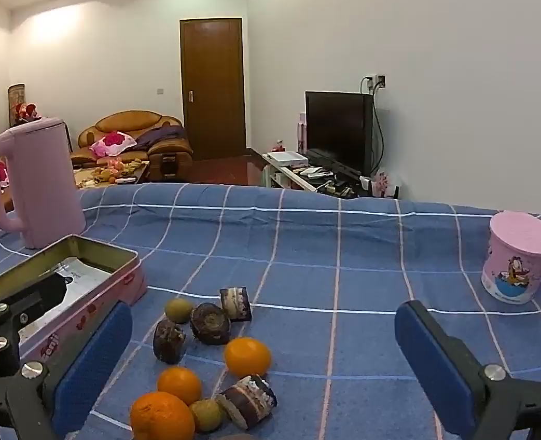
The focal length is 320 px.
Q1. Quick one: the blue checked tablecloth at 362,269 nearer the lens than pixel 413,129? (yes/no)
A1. yes

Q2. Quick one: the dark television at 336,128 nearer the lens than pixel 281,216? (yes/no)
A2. no

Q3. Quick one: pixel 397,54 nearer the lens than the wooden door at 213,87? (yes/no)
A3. yes

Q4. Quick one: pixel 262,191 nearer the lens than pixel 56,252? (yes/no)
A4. no

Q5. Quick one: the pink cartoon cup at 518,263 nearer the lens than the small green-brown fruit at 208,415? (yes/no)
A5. no

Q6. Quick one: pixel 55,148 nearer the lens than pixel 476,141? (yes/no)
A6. yes

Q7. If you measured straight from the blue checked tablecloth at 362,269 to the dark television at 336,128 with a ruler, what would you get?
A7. 1601 mm

